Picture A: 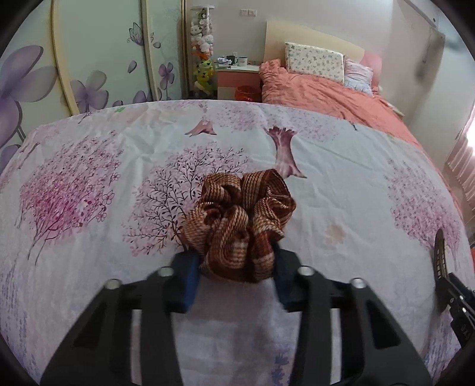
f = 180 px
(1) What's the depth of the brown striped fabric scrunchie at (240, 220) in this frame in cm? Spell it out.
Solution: ten centimetres
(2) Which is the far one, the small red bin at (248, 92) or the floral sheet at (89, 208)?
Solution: the small red bin
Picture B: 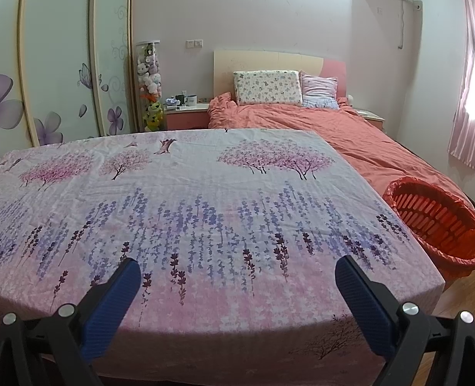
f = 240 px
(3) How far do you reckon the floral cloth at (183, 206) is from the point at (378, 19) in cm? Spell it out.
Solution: three hundred twenty-six centimetres
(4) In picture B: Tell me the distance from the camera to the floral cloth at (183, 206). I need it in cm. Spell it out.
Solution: thirty-six centimetres
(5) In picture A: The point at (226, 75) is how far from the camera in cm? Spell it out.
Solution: one hundred fifty-two centimetres
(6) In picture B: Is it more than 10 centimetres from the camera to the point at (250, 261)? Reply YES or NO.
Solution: YES
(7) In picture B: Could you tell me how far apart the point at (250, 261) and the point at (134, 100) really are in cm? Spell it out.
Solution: two hundred fifty centimetres
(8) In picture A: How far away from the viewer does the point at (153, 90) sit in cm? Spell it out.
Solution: one hundred nineteen centimetres
